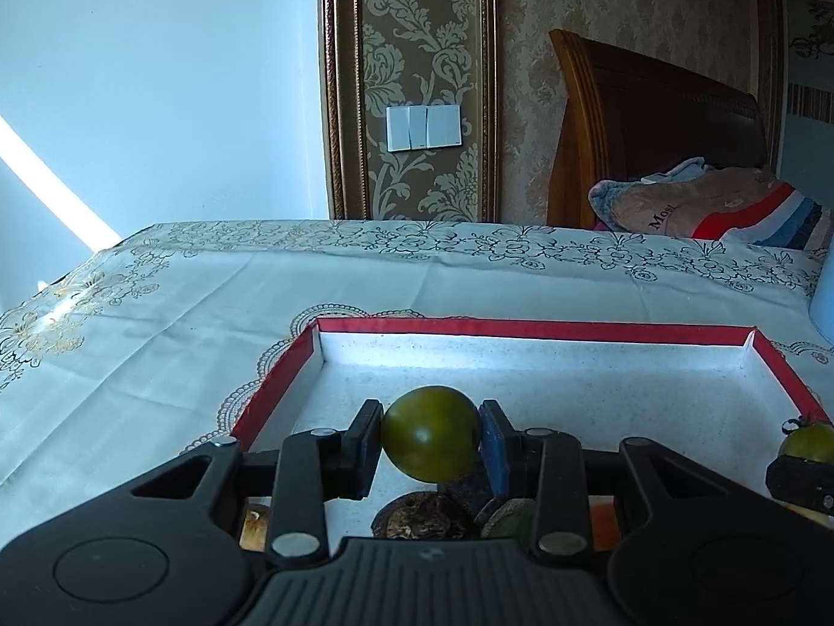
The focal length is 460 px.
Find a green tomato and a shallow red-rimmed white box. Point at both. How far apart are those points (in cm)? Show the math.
Green tomato: at (430, 430), depth ≈ 13.6 cm
Shallow red-rimmed white box: at (713, 392), depth ≈ 26.1 cm
Gap across the image ≈ 19.4 cm
Depth gap = 26.1 − 13.6 = 12.5 cm
Total distance = √(gap across the image² + depth gap²) = √(19.4² + 12.5²) = 23.1 cm
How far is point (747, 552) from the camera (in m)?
0.05
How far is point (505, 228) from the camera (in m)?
0.56
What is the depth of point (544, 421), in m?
0.25
